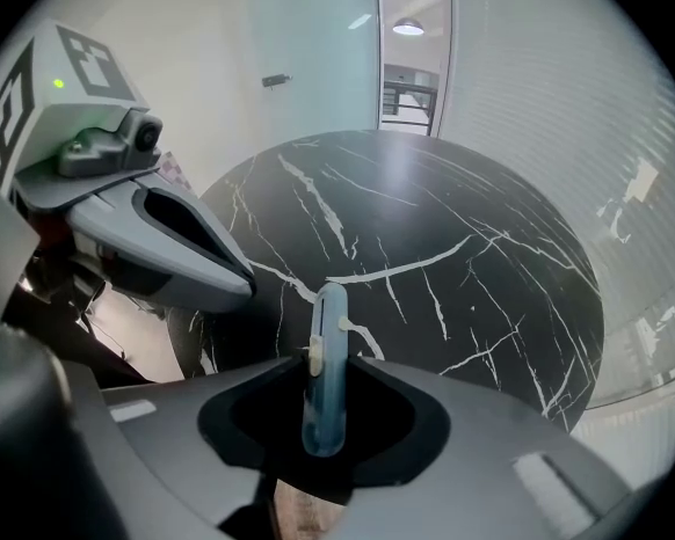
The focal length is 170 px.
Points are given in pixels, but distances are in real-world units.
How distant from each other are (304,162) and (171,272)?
1.155 ft

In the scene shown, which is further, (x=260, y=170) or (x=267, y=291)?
(x=260, y=170)

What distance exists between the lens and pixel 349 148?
37.0 centimetres

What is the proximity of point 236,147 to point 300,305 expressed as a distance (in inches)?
70.05

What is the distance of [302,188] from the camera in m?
0.257

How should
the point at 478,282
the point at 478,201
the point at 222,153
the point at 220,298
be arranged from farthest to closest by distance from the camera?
the point at 222,153 → the point at 478,201 → the point at 478,282 → the point at 220,298

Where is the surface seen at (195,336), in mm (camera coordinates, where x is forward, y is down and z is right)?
(122, 59, -125)

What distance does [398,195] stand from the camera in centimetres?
23.3

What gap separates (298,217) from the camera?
0.691 feet

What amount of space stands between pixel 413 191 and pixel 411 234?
10.1 cm

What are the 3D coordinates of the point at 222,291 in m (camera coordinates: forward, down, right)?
(0.082, 0.011, -0.061)

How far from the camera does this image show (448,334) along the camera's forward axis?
0.391ft

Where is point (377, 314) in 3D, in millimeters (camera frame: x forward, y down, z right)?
(132, 35, 31)

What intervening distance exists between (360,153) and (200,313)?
0.407m

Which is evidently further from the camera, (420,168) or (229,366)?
(420,168)

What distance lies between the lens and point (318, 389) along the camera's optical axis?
0.090 meters

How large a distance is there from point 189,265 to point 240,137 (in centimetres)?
176.2

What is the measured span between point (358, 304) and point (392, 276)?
4.1 cm

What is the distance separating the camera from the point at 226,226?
214 mm

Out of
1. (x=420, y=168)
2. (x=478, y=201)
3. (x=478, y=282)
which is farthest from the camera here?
(x=420, y=168)

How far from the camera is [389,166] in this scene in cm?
29.8

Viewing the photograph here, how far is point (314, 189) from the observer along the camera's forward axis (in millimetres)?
251

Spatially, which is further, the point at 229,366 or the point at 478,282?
the point at 478,282
